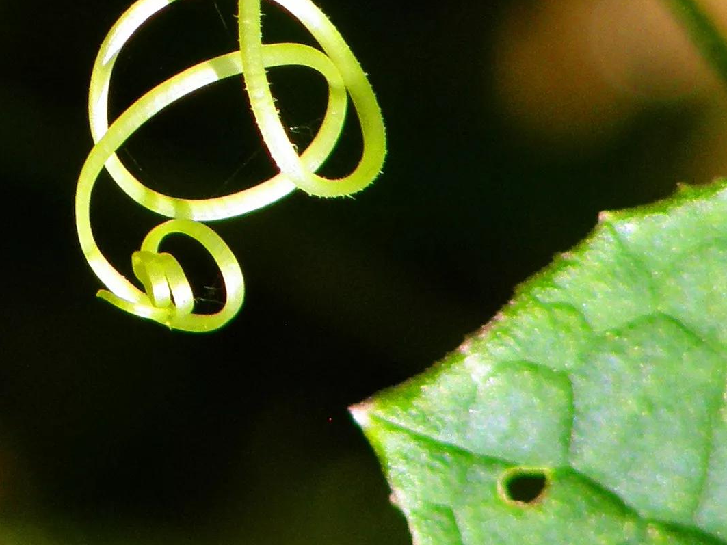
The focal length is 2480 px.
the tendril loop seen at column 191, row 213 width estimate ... 0.8 inches.
